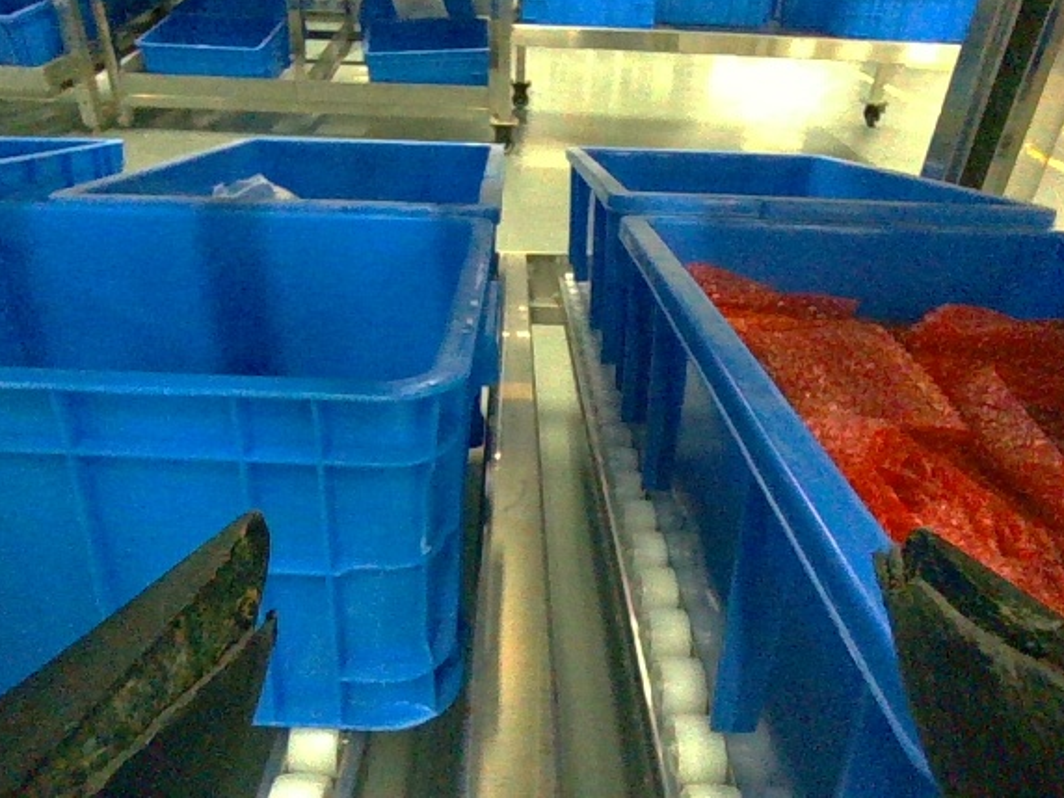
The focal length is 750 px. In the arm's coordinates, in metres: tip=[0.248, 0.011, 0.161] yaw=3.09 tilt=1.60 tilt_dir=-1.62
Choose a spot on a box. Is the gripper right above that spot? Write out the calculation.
Box: pixel (173, 426)
Spot straight below the gripper: below the image
Error right in the image ≈ -0.128 m
Error up in the image ≈ 0.147 m
Image right, in the arm's axes = (cos(yaw), sin(yaw)) = (cos(3.09), sin(3.09)) = (-0.999, 0.052)
Image up, in the arm's axes = (-sin(yaw), cos(yaw)) = (-0.052, -0.999)
Move = error right × image right + error up × image up = -0.128 × (-0.999, 0.052) + 0.147 × (-0.052, -0.999) = (0.120, -0.154) m
Target = tip + move = (0.248, 0.011) + (0.120, -0.154) = (0.368, -0.143) m
Distance to move = √(0.120² + (-0.154)²) = 0.195 m
Lined up (within 0.02 m)? 0.195 ≥ 0.02, so no
